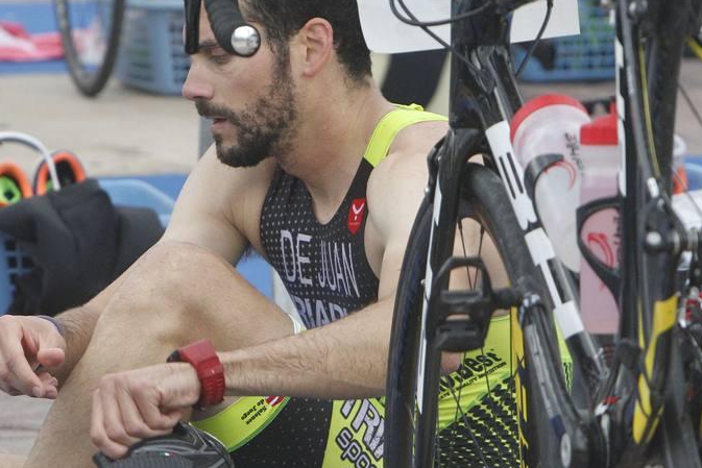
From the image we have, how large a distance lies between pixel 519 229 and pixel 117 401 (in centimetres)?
84

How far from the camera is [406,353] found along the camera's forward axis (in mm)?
4554

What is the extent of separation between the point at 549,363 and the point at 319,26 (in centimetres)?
161

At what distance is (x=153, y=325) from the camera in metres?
5.21

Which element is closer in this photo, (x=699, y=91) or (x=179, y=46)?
(x=699, y=91)

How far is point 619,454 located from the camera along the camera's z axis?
357 centimetres

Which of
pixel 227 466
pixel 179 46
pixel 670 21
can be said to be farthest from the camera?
pixel 179 46

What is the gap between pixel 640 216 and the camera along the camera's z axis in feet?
11.4

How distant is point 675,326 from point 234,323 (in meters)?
1.88

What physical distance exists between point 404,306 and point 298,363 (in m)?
0.25

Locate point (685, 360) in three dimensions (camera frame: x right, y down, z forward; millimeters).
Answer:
(277, 105, 3471)

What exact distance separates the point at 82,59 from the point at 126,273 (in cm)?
969

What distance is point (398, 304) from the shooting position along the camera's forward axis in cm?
456

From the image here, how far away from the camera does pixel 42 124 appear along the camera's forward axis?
1335cm

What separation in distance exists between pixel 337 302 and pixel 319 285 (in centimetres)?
7

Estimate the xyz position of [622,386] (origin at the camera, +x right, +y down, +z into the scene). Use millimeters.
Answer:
(230, 129, 3559)

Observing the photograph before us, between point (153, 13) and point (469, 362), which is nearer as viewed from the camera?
point (469, 362)

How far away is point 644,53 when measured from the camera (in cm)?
349

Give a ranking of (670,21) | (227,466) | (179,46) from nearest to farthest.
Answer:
(670,21) → (227,466) → (179,46)

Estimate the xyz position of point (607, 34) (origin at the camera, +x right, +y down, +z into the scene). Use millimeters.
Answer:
(901, -700, 14729)

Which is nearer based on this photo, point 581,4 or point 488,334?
point 488,334

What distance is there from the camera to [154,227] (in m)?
8.37

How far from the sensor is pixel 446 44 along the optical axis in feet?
13.8
